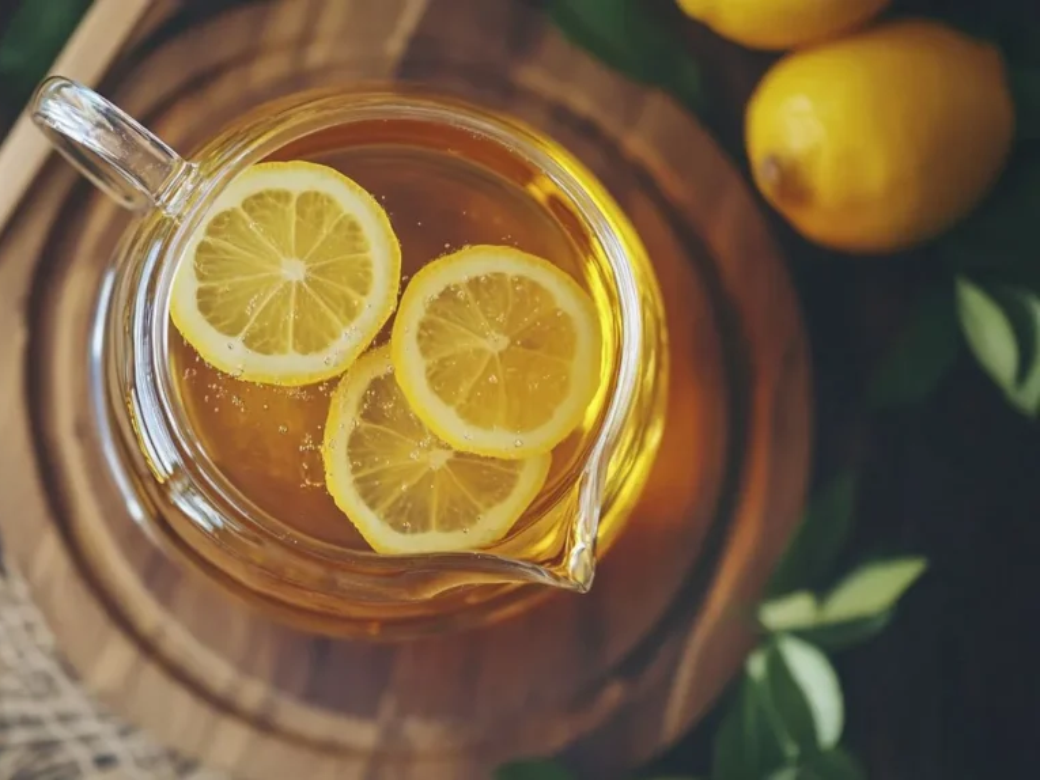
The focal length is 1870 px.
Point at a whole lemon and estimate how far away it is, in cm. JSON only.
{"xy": [881, 133], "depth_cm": 49.5}
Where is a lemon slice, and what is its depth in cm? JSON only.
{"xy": [287, 276], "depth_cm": 46.8}
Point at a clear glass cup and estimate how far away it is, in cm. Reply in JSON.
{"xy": [204, 483], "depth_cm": 47.8}
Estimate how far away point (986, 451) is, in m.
0.54
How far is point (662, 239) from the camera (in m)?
0.51
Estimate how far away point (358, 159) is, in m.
0.49
